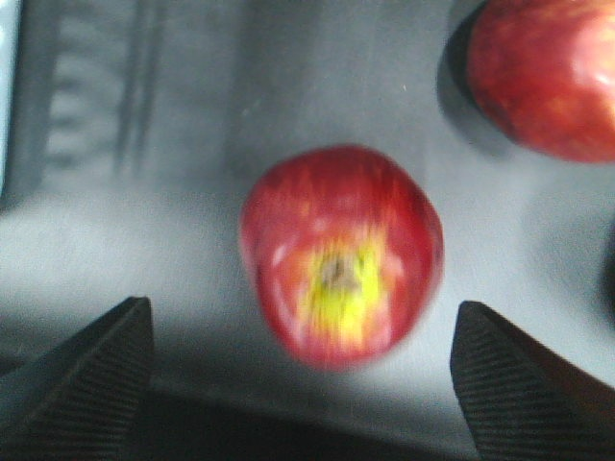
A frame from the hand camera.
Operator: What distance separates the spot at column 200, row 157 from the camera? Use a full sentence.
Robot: The distance from the camera to the spot at column 200, row 157 is 215 mm.
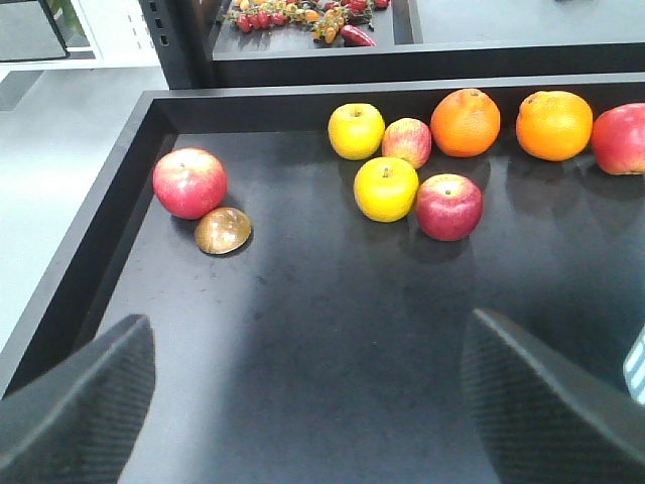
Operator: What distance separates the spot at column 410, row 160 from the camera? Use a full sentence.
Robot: The distance from the camera to the spot at column 410, row 160 is 674 mm.
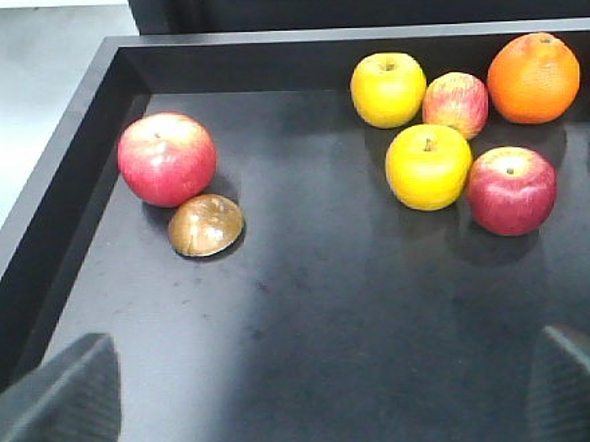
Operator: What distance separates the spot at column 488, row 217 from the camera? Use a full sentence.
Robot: The distance from the camera to the spot at column 488, row 217 is 583 mm.
